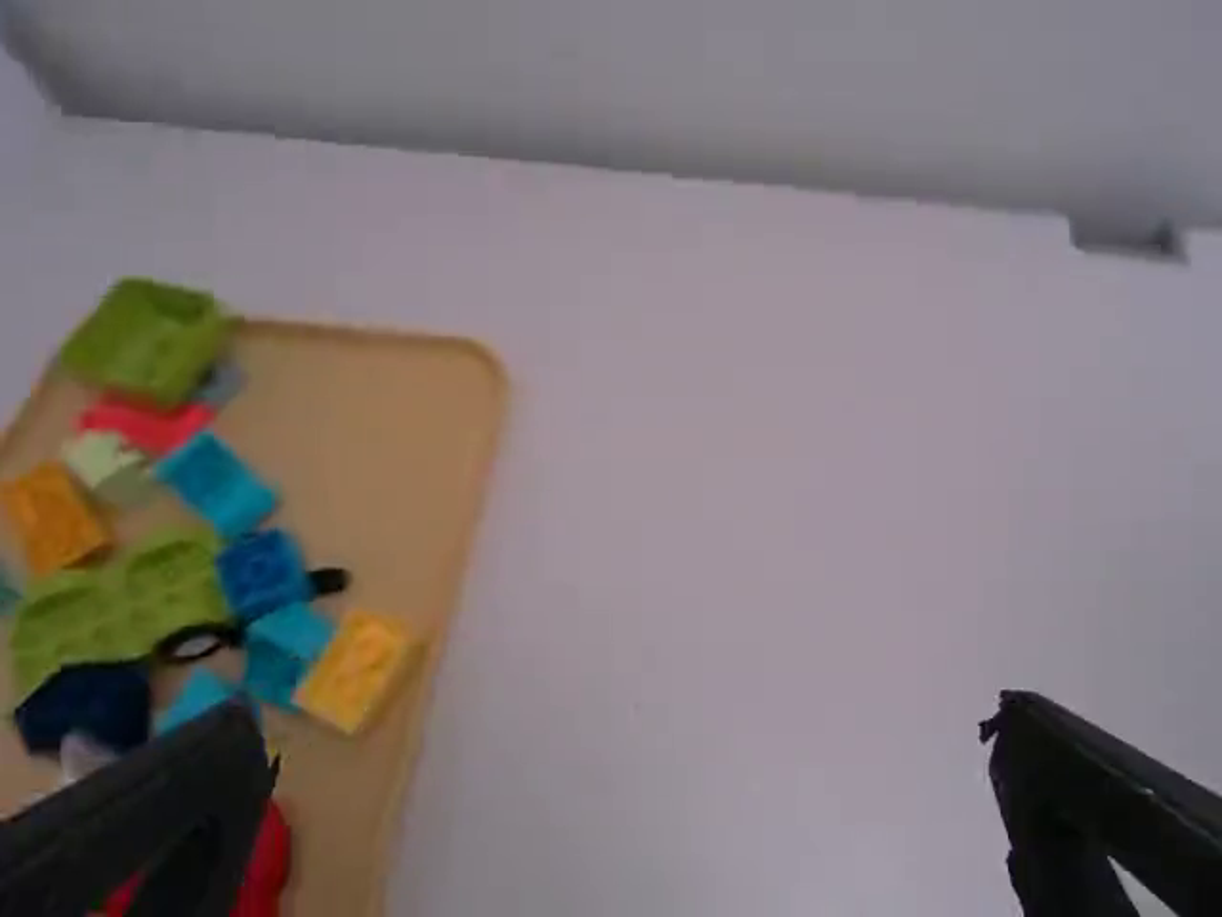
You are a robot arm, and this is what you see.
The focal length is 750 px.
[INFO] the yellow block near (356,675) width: 35 mm
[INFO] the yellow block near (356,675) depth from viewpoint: 318 mm
